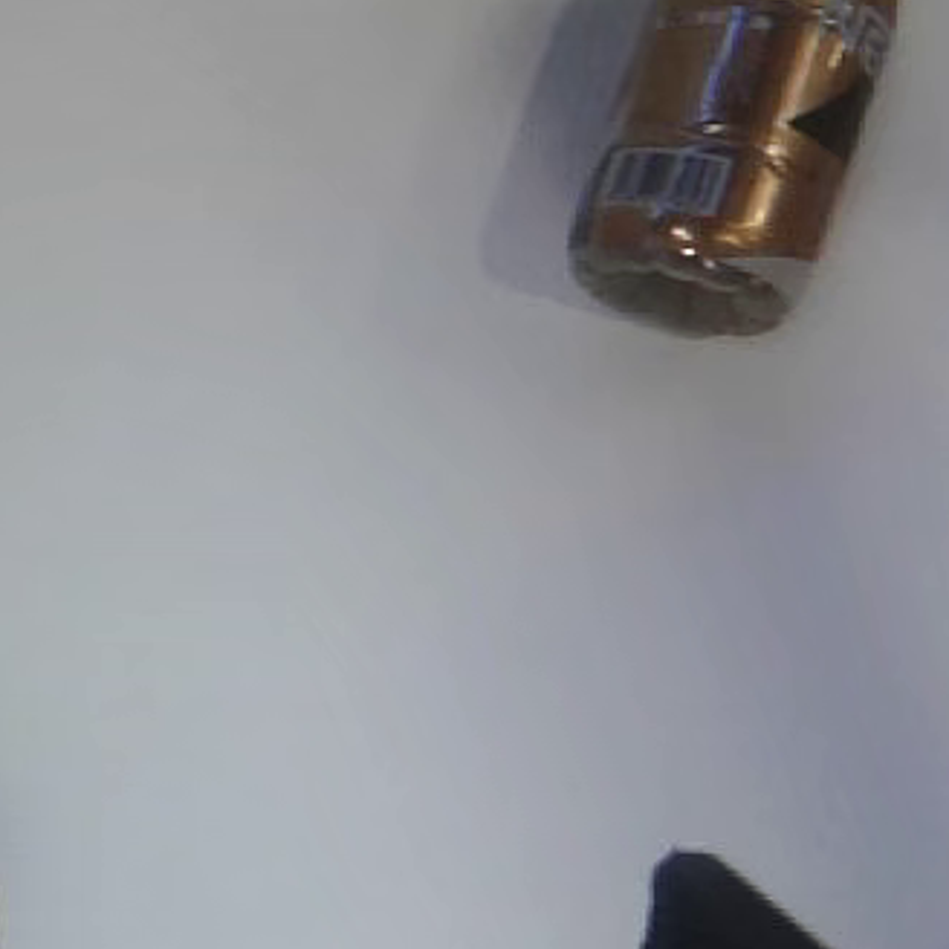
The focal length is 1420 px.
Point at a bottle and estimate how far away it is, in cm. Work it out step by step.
Pixel: (707, 209)
Edges: (631, 81), (850, 156)
Span in the image = √((850 - 631)² + (156 - 81)²) = 231 px
Real span ≈ 5.3 cm
Distance from the camera = focal length · real span / span in the image = 1420 · 5.3 / 231 = 32.6 cm
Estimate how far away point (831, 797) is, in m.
0.37
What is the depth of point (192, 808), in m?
0.40
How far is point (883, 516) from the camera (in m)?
0.37
